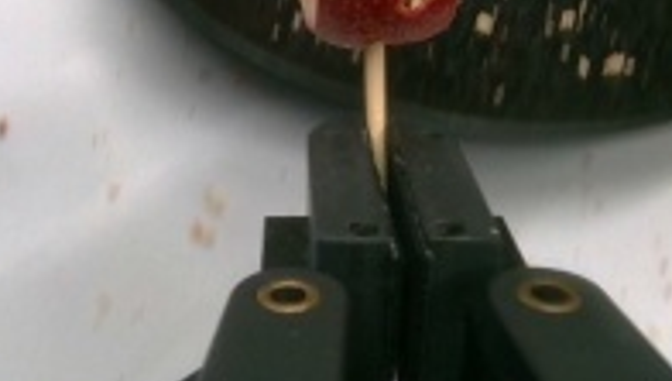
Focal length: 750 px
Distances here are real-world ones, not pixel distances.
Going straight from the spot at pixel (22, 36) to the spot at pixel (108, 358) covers 0.09 m.
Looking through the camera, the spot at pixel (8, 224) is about 0.15 m away.
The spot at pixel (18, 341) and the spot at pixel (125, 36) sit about 0.08 m from each other.
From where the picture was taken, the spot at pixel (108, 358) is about 0.14 m away.
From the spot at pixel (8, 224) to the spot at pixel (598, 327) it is 0.13 m.
